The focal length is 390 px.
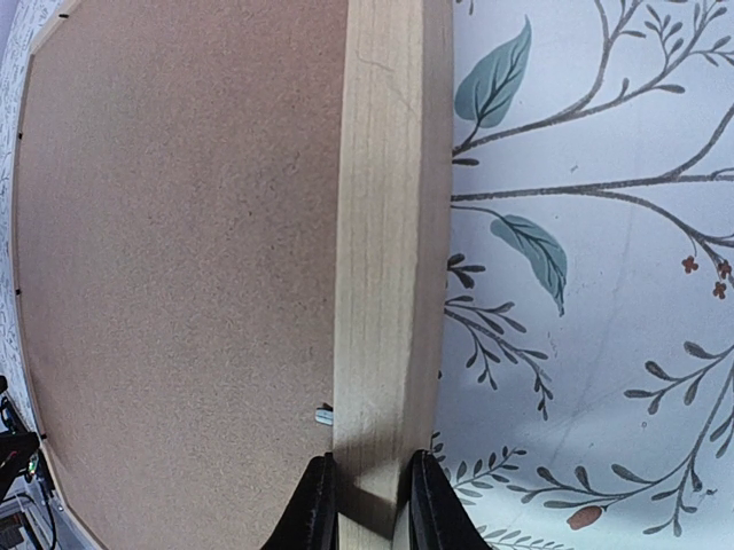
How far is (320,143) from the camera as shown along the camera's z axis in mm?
104

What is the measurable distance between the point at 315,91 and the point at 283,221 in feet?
0.129

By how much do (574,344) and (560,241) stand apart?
0.083 ft

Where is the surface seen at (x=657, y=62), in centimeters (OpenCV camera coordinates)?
(7.0, -5.1, 6.8)

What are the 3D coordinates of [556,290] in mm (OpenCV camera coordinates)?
(45, 4, 86)

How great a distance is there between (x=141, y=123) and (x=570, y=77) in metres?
0.158

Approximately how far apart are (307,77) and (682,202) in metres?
0.106

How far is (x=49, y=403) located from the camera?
223 millimetres

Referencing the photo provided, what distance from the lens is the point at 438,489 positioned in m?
0.072

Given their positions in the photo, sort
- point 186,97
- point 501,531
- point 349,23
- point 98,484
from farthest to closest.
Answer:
point 98,484 > point 186,97 > point 501,531 > point 349,23

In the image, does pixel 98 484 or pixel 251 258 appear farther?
pixel 98 484

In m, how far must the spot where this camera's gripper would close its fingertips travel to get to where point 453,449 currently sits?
0.024

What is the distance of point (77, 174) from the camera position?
166 mm

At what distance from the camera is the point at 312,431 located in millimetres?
115

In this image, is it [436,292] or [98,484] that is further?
[98,484]

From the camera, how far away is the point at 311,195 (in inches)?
4.22

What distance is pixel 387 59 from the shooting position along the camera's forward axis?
73mm

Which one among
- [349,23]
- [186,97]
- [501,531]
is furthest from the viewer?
[186,97]

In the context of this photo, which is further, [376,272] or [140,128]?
[140,128]

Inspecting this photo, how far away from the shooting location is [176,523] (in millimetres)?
164

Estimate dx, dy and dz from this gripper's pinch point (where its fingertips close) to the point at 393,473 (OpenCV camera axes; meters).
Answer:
(0.004, -0.006, -0.012)

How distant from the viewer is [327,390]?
0.110 meters

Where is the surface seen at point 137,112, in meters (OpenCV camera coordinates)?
(-0.100, -0.069, 0.139)

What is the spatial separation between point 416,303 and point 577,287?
0.040 meters

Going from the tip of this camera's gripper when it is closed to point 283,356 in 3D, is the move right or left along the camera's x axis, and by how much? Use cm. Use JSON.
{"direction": "left", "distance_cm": 2.8}

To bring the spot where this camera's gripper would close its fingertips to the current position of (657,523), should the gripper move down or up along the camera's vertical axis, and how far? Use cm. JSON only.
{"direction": "down", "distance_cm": 1.9}

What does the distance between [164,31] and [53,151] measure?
0.125 metres
